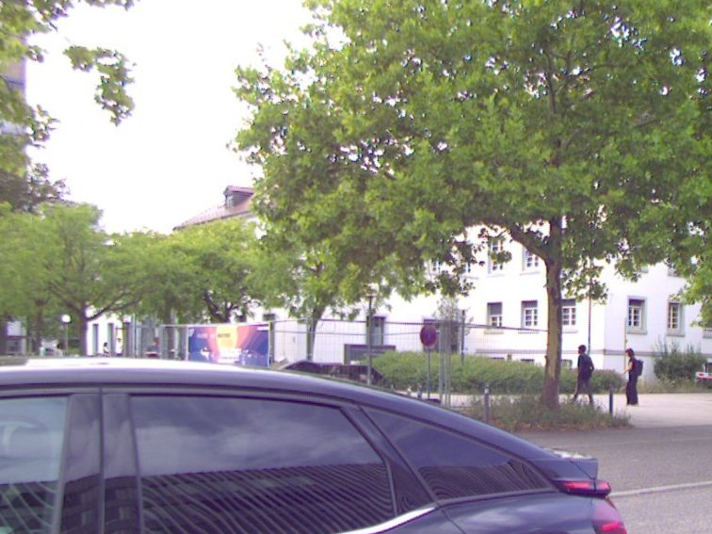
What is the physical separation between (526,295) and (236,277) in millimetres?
16224

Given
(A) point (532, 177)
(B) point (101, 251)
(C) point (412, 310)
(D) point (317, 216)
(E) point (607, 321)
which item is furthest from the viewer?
(C) point (412, 310)

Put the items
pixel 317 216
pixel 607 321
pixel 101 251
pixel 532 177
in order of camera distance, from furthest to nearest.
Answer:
pixel 607 321 > pixel 101 251 > pixel 317 216 > pixel 532 177

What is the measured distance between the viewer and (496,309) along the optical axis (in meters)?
47.0

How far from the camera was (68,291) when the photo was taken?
30.3m

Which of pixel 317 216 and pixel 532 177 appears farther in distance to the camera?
pixel 317 216

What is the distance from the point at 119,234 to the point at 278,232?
1465 centimetres

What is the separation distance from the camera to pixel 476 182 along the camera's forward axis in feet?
48.9

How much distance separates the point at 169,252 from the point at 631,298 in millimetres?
20901

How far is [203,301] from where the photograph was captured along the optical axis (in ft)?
124

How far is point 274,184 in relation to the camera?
1979 centimetres

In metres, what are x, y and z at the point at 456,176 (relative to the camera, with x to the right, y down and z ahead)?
(1.68, -1.42, 15.56)

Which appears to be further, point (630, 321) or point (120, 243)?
point (630, 321)

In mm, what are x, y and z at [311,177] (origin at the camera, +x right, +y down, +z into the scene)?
(-739, -1475, 16819)

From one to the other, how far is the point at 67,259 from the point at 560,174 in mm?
20908

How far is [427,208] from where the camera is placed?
51.9 feet

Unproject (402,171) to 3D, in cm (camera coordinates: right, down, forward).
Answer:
(76, -142, 1485)

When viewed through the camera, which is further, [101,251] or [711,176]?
[101,251]

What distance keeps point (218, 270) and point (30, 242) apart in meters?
8.38

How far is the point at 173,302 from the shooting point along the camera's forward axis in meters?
36.0

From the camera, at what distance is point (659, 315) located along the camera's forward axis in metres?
42.8

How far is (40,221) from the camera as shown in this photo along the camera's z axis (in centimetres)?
2995

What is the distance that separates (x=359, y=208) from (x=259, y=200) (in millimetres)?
3409
